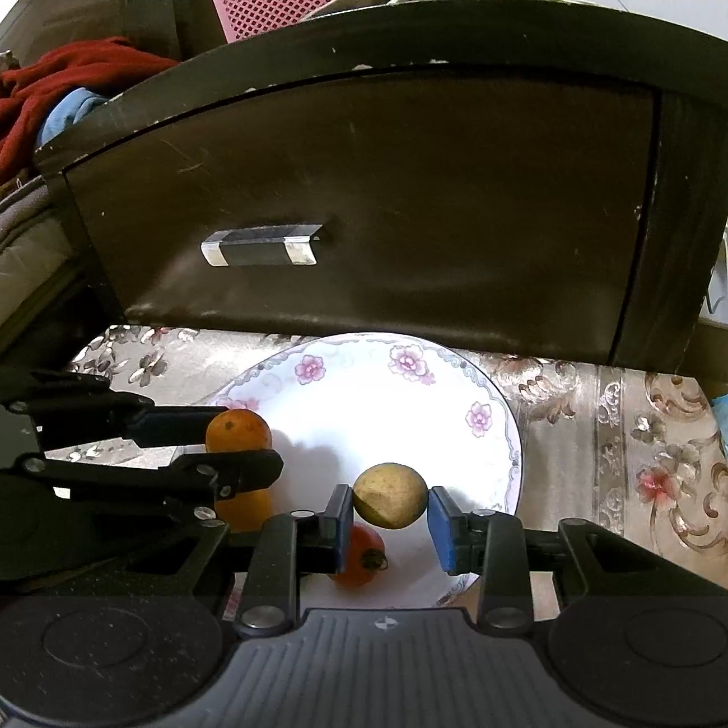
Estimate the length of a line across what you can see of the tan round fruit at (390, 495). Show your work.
Actual size ≈ 2.3 cm
Edges: (390, 462), (390, 528)
Size in pixels = 528 - 462 = 66 px
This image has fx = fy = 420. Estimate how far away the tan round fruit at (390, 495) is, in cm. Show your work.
Depth = focal length * actual size / size in pixels = 420 * 2.3 / 66 = 14.6 cm
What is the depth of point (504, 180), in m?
0.183
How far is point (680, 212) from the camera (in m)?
0.154
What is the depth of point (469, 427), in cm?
20.8
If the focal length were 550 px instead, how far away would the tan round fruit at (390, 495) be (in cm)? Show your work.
Depth = focal length * actual size / size in pixels = 550 * 2.3 / 66 = 19.2 cm
